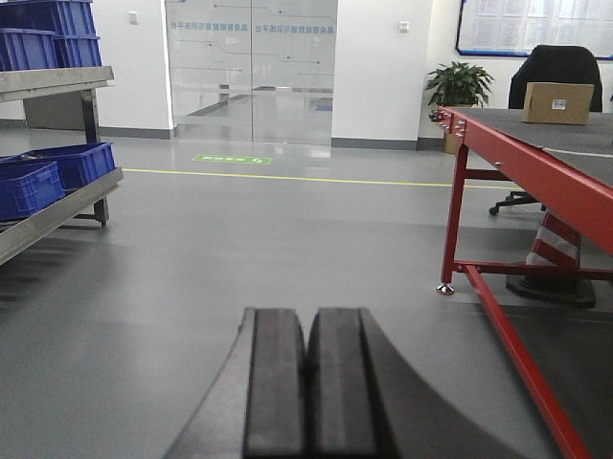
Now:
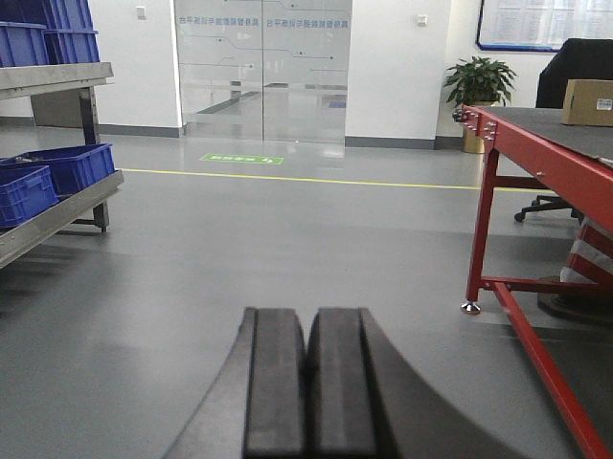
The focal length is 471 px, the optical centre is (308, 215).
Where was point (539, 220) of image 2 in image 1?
[512, 214]
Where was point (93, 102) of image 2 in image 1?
[94, 103]
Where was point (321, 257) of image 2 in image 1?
[309, 247]
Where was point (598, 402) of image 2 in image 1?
[554, 366]
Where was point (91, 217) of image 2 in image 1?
[92, 212]
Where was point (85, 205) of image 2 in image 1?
[90, 198]
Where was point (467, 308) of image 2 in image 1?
[442, 289]
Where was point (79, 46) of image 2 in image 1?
[84, 51]
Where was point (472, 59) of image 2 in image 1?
[452, 64]
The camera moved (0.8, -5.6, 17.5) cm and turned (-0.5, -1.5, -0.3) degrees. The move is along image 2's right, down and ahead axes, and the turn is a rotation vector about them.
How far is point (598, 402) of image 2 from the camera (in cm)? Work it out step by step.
Match in image 1: (554, 366)
Lens distortion: small
Corrected for the turn = (554, 366) rotated by (0.5, 1.5, 0.3) degrees = (568, 365)
Disparity in y = 365 - 402 = -37 px
Pixels from centre = 365 - 215 = 150 px
Depth = (focal length * move down - pixels from centre * move ahead) / disparity = (471 * (-5.6) - 150 * 17.5) / (-37) = (-2637.6 - 2625) / (-37) = -5262.6 / (-37) = 142.2 cm
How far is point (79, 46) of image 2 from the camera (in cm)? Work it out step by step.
Match in image 1: (84, 51)
Lens distortion: small
Corrected for the turn = (84, 51) rotated by (0.5, 1.5, 0.3) degrees = (99, 47)
Disparity in x = 99 - 79 = 20 px
Pixels from centre = 99 - 308 = -209 px
Depth = (focal length * move right - pixels from centre * move ahead) / disparity = (471 * 0.8 - (-209) * 17.5) / 20 = (376.8 - (-3657.5)) / 20 = 4034.3 / 20 = 201.7 cm
